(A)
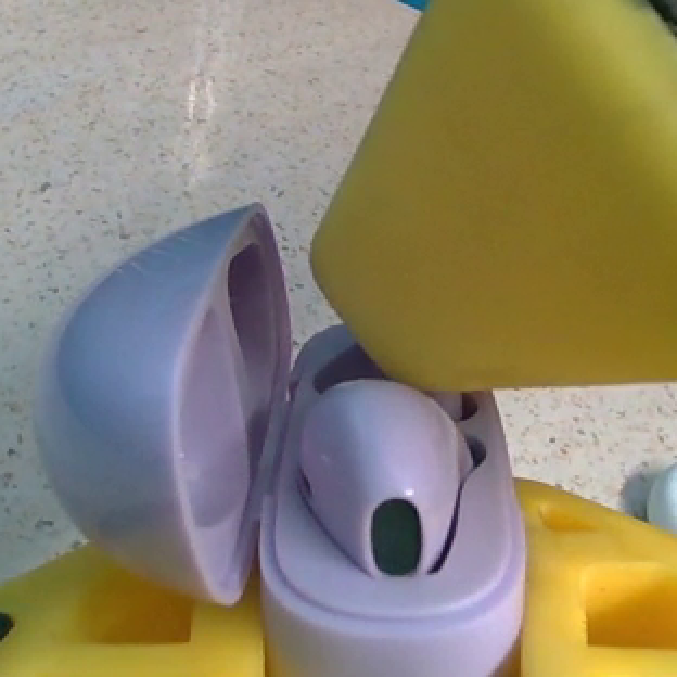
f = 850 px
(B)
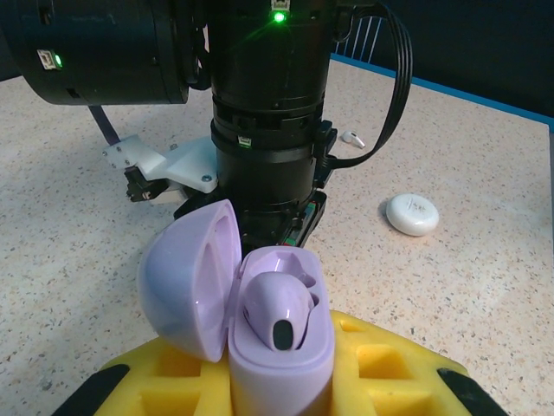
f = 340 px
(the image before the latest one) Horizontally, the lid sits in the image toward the left.
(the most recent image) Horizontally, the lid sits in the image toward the left.
